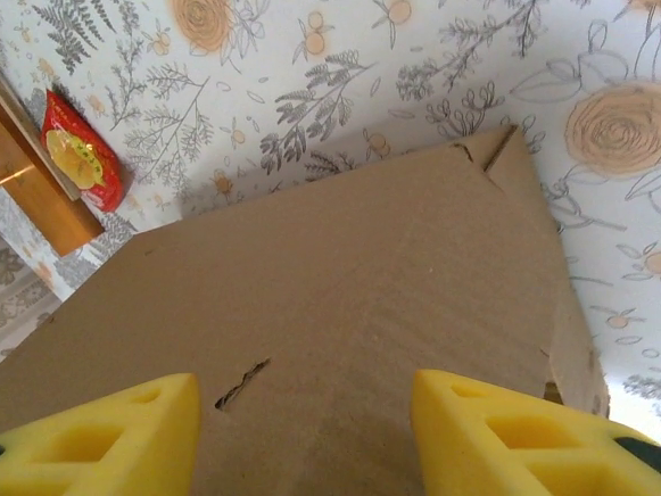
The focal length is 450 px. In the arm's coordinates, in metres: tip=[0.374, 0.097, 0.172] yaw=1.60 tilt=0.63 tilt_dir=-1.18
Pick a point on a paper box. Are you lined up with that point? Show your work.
Paper box: at (363, 277)
Going straight down, the gripper lands at: (470, 161)
Gap right in the image ≈ -0.011 m
Gap up in the image ≈ -0.015 m
Image right, in the arm's axes = (cos(yaw), sin(yaw)) = (cos(1.60), sin(1.60)) = (-0.029, 1.000)
Image up, in the arm's axes = (-sin(yaw), cos(yaw)) = (-1.000, -0.029)
Move = gap right * image right + gap up * image up = -0.011 * (-0.029, 1.000) + (-0.015) * (-1.000, -0.029) = (0.015, -0.011) m
New position = tip + move = (0.374, 0.097) + (0.015, -0.011) = (0.389, 0.086) m
Length of the move = sqrt(0.015^2 + (-0.011)^2) = 0.019 m
Lined up (within 0.02 m)? 0.019 < 0.02, so yes
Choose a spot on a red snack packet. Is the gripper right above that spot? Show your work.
Red snack packet: at (81, 154)
Going straight down, the gripper lands at: (470, 161)
Gap right in the image ≈ -0.330 m
Gap up in the image ≈ -0.101 m
Image right, in the arm's axes = (cos(yaw), sin(yaw)) = (cos(1.60), sin(1.60)) = (-0.029, 1.000)
Image up, in the arm's axes = (-sin(yaw), cos(yaw)) = (-1.000, -0.029)
Move = gap right * image right + gap up * image up = -0.330 * (-0.029, 1.000) + (-0.101) * (-1.000, -0.029) = (0.111, -0.327) m
New position = tip + move = (0.374, 0.097) + (0.111, -0.327) = (0.485, -0.230) m
Length of the move = sqrt(0.111^2 + (-0.327)^2) = 0.345 m
Lined up (within 0.02 m)? 0.345 >= 0.02, so no
